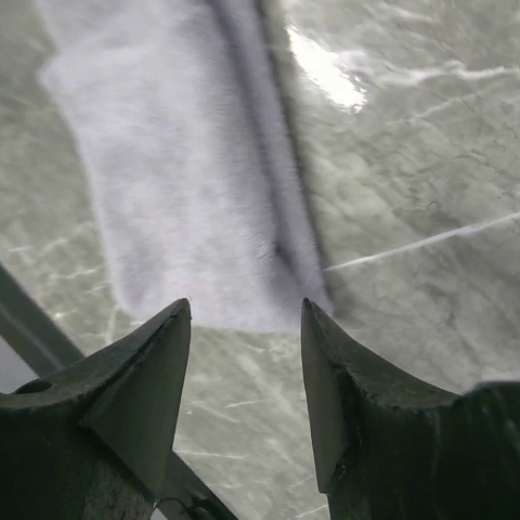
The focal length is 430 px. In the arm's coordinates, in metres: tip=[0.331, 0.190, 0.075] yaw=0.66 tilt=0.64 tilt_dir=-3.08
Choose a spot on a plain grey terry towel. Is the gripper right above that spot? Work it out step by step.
Plain grey terry towel: at (161, 87)
Where the gripper would land: (316, 241)
Error right in the image ≈ -0.085 m
Error up in the image ≈ 0.060 m
Image right, in the arm's axes = (cos(yaw), sin(yaw)) = (cos(0.66), sin(0.66)) = (0.790, 0.613)
Image up, in the arm's axes = (-sin(yaw), cos(yaw)) = (-0.613, 0.790)
Move = error right × image right + error up × image up = -0.085 × (0.790, 0.613) + 0.060 × (-0.613, 0.790) = (-0.104, -0.005) m
New position = tip + move = (0.331, 0.190) + (-0.104, -0.005) = (0.227, 0.185) m
Distance to move = √((-0.104)² + (-0.005)²) = 0.104 m
Lined up (within 0.02 m)? 0.104 ≥ 0.02, so no
